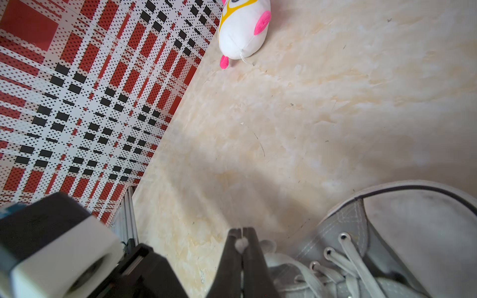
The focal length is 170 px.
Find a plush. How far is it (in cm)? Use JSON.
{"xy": [246, 15], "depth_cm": 29.0}
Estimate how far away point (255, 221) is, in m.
0.23
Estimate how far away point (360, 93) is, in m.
0.20
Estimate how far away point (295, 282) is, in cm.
13.1
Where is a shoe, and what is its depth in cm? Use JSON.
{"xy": [391, 244], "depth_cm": 11.1}
